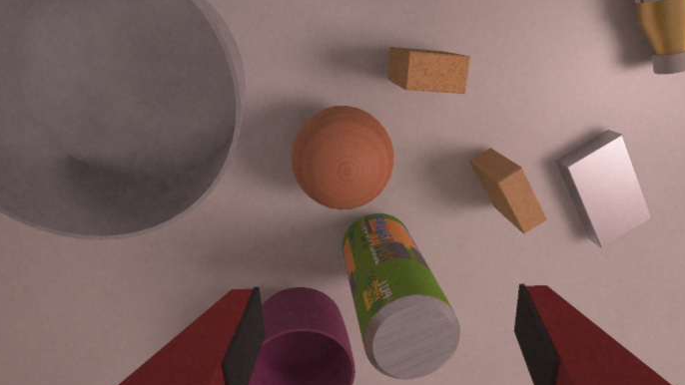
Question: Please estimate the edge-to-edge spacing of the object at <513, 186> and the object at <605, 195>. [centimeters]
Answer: 3.9

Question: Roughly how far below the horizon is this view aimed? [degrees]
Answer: 72

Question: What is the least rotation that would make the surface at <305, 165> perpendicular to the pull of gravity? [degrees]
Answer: 49

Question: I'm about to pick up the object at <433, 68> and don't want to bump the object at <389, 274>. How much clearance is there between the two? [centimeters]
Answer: 9.6

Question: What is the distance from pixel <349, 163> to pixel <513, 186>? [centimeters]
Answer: 11.0

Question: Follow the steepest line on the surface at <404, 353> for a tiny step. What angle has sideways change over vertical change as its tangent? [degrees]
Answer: 90

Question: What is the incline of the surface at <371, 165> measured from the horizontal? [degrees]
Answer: 27

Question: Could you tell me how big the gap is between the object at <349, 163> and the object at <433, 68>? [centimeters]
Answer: 2.5

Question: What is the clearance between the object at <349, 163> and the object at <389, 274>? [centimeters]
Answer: 2.1

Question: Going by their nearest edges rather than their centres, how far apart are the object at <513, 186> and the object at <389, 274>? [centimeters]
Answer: 6.6

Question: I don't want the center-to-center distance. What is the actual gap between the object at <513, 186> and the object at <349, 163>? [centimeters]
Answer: 6.5

